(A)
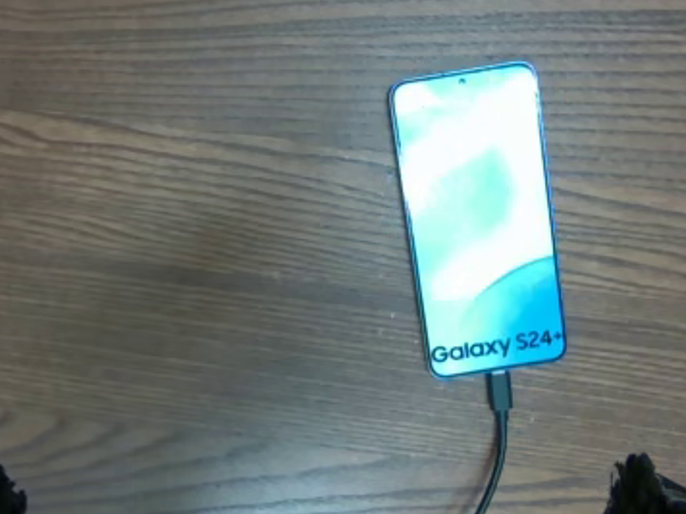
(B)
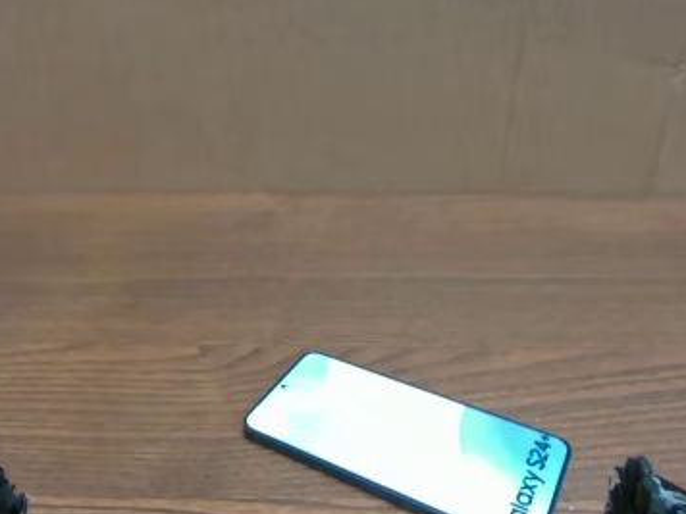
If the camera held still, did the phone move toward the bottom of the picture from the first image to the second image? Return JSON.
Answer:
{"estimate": "yes"}
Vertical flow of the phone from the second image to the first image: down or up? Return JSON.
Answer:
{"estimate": "up"}
